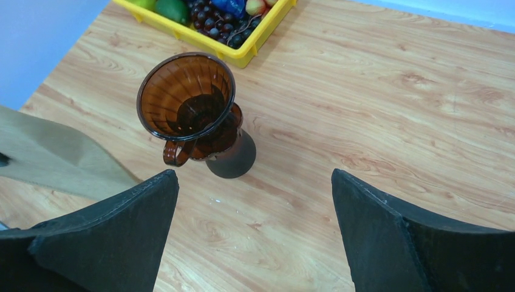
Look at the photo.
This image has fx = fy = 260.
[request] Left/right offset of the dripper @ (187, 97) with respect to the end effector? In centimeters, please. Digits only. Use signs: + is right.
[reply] -7.8
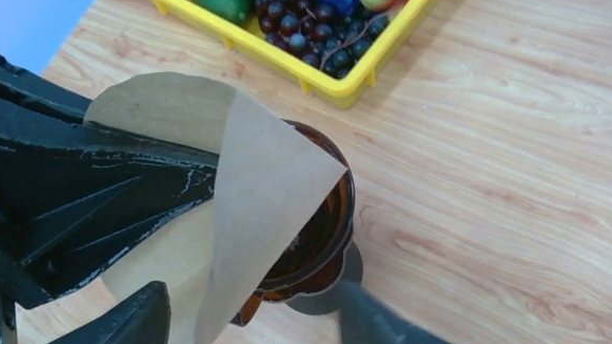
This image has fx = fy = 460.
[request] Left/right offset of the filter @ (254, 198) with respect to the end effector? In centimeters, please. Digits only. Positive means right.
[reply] 0.6
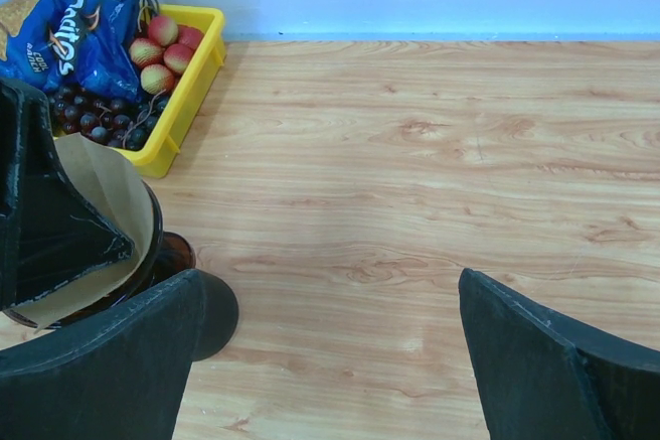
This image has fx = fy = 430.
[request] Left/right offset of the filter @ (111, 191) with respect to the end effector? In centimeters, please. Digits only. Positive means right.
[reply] -13.2
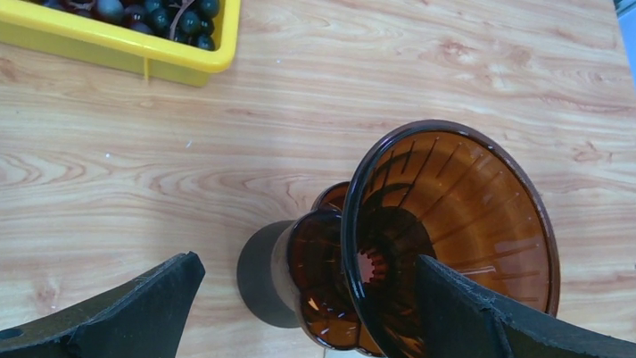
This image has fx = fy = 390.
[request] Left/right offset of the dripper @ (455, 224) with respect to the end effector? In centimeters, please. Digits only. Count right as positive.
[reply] 7.6
